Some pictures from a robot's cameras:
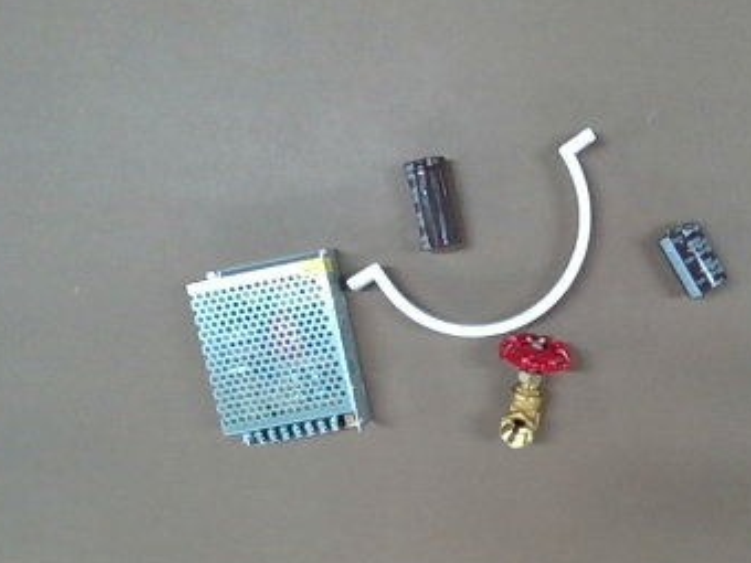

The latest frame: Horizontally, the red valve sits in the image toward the right.
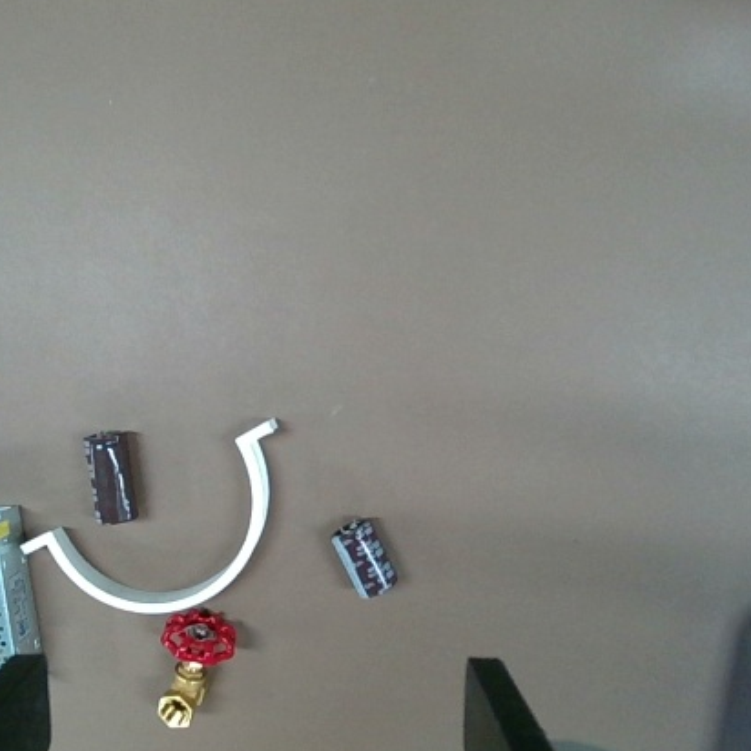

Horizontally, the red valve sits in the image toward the left.
